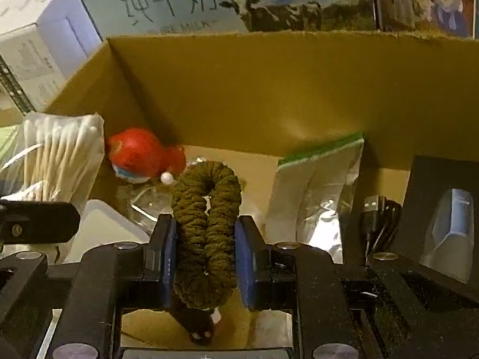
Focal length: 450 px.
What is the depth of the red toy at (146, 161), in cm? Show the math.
Actual span ≈ 4.1 cm
Opposite edges: (146, 181), (147, 130)
Span in pixels = sqrt((147 - 146)^2 + (181 - 130)^2) = 51 px
Depth = focal length * actual span / span in pixels = 450 * 4.1 / 51 = 36.2 cm
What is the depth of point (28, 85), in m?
0.508
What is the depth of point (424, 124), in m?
0.286
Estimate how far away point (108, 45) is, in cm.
36.6
